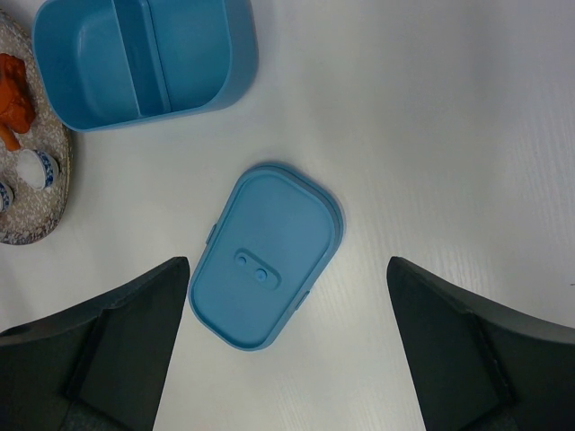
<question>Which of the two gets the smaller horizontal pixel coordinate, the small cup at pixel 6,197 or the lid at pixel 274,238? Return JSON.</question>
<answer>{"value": "the small cup"}</answer>
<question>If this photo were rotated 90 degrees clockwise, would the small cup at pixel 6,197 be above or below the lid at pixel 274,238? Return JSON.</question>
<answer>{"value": "above"}</answer>
